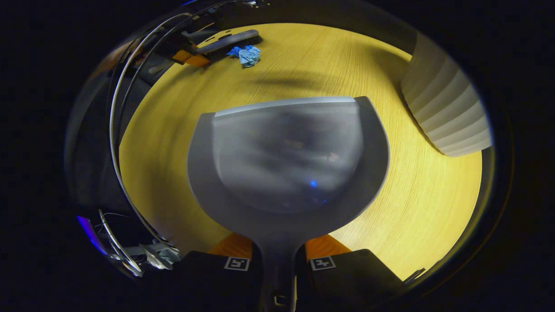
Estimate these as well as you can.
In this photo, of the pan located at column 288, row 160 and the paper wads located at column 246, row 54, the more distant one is the paper wads.
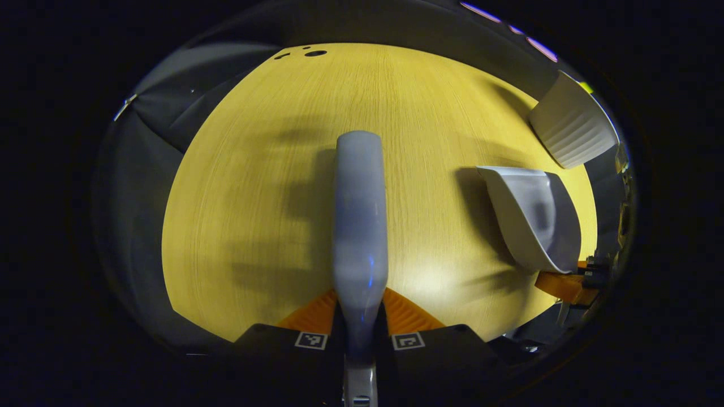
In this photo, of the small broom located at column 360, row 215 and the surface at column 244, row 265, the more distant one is the surface at column 244, row 265.
